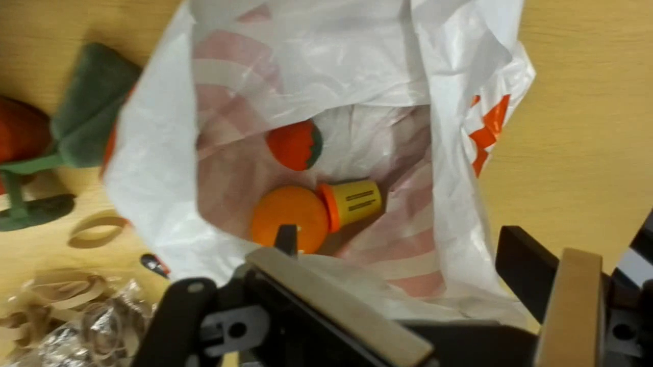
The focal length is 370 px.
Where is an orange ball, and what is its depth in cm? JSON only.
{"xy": [291, 205], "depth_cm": 36.2}
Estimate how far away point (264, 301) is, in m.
0.10
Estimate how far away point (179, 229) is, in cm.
21.0
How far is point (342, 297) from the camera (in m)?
0.09
